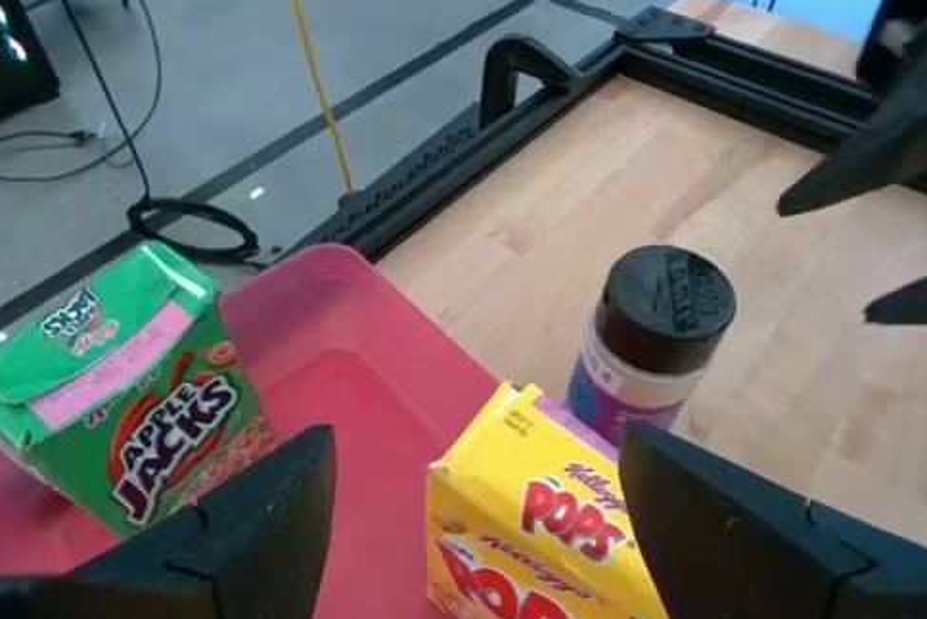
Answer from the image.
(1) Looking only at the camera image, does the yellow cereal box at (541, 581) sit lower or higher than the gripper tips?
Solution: lower
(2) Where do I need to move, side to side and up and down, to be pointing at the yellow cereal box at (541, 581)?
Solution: right by 0.024 metres, then down by 0.067 metres
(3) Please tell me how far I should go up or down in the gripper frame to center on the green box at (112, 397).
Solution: down by 0.028 metres
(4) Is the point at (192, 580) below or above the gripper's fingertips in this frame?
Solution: below
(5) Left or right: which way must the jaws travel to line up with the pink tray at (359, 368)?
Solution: left
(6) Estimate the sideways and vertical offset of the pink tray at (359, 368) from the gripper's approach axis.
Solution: left by 0.041 metres, then down by 0.072 metres
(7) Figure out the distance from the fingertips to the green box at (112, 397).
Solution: 0.133 metres
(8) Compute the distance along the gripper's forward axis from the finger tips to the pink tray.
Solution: 0.204 metres
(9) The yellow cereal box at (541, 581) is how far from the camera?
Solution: 0.172 metres
